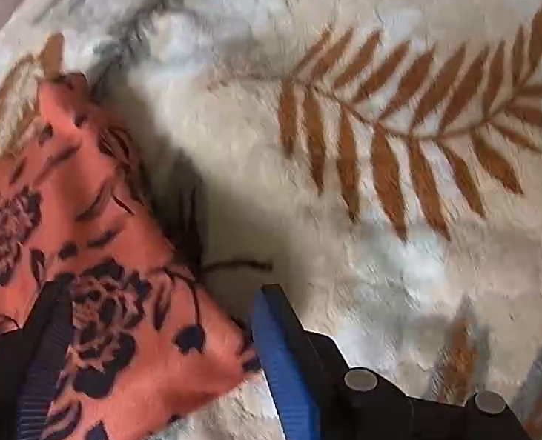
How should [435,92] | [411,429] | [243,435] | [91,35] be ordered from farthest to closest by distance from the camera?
[91,35], [435,92], [243,435], [411,429]

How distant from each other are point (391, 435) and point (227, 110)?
0.195 metres

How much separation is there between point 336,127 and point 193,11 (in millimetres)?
164

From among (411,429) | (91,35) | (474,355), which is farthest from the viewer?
(91,35)

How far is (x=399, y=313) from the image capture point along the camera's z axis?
176mm

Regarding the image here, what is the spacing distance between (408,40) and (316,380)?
0.660 ft

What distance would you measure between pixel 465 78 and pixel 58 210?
0.229 m

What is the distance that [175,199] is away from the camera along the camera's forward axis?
24.4cm

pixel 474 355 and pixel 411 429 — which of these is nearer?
pixel 411 429

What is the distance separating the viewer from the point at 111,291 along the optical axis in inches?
7.67

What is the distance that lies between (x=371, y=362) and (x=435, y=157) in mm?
91

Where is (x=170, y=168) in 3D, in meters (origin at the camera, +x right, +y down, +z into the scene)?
(-0.056, -0.029, 0.251)

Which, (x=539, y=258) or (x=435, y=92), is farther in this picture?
(x=435, y=92)

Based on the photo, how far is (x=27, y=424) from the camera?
0.225 feet

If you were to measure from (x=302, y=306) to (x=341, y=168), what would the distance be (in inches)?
2.56

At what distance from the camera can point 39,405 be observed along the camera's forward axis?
3.03 inches

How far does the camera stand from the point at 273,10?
280 mm

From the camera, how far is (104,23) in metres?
0.345

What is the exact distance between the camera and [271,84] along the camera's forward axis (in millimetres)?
236

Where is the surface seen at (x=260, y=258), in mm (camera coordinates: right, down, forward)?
(-5, 17, 210)

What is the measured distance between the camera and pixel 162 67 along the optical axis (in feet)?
0.940

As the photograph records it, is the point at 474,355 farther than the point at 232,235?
No

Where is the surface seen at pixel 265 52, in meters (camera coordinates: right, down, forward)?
(-0.001, -0.099, 0.260)
